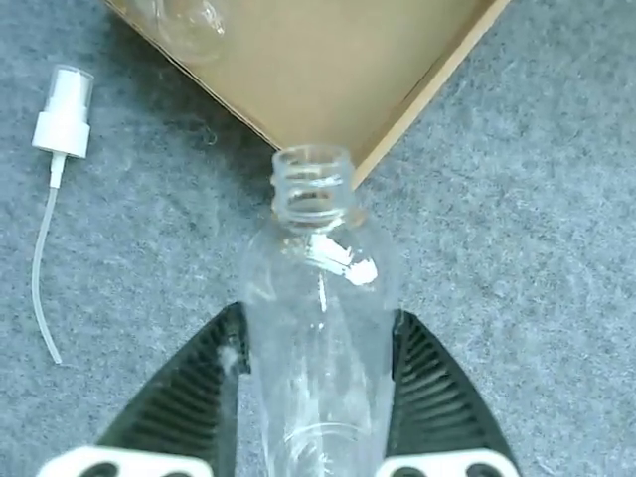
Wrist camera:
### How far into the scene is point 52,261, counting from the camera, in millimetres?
232 mm

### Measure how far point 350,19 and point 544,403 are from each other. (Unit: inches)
9.3 in

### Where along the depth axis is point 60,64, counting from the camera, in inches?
8.8 in

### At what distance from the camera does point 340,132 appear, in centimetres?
23.5 cm

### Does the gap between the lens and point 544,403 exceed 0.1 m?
Yes

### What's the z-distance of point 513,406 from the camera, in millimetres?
254 mm

